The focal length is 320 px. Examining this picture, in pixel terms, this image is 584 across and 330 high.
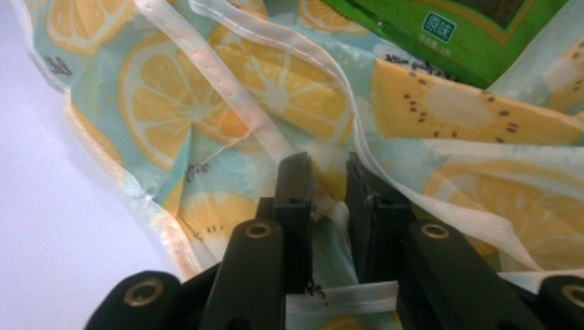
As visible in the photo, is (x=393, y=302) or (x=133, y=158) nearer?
(x=393, y=302)

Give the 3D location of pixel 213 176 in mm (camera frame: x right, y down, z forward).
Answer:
(-28, 4, 113)

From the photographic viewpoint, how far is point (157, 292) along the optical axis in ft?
0.184

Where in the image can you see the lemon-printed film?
[176,102]

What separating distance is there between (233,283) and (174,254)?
0.160ft

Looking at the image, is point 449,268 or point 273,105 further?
point 273,105

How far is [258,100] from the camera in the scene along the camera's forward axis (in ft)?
0.357

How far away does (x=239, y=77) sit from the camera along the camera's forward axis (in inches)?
4.43

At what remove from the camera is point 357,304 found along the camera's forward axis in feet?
0.268

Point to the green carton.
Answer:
[471, 28]

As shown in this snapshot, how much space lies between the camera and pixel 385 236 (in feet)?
0.248

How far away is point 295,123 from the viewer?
0.106 m

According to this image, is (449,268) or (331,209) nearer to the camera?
(449,268)

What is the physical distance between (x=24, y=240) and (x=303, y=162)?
10.9 centimetres

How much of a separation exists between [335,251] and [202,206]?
0.155 feet

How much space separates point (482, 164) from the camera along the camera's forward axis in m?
0.085

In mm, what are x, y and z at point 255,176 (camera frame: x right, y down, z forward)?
(-12, 4, 110)

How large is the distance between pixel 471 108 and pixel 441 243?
42 millimetres

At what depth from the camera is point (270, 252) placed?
0.208 ft
